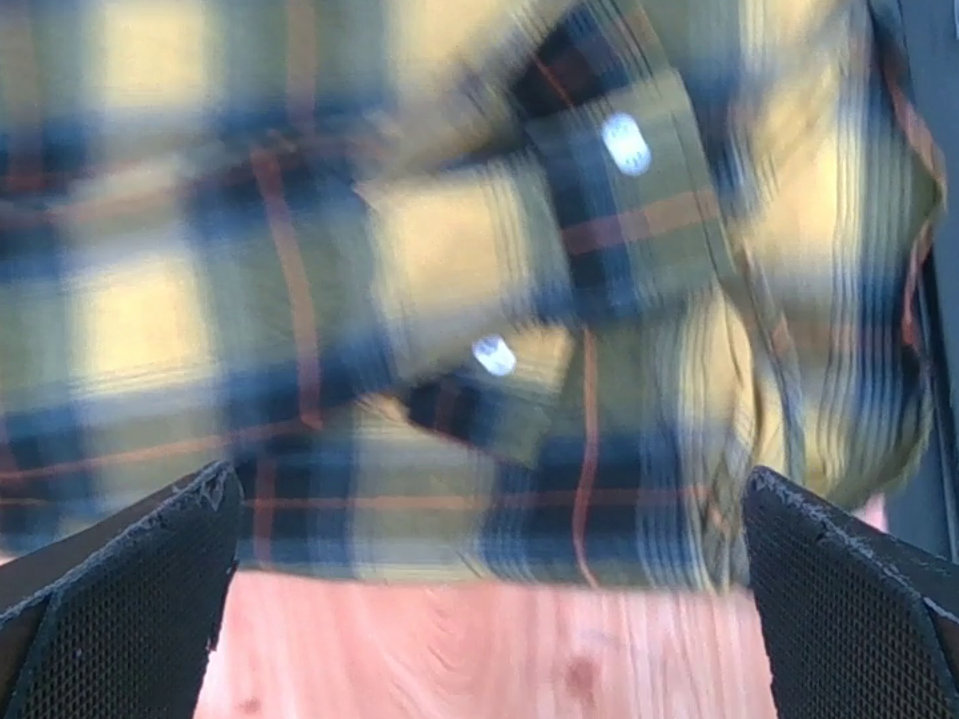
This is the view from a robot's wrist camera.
Relative to my fingertips, how far to the side is the buttoned cuff (m)? Leave out the unit. Use signs: + is left.
-0.048

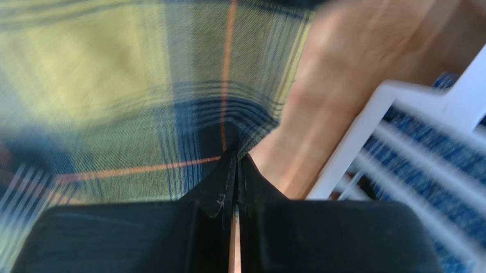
Relative to my fingertips, how far to the side is the basket @ (374, 120) (m)? Leave out the unit. Use signs: + is left.
-0.081

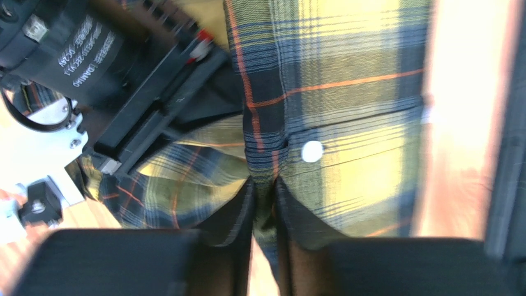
Relative to my fingertips, how far to the side is the white button (m)? Leave out the unit. Use signs: + is left.
-0.030

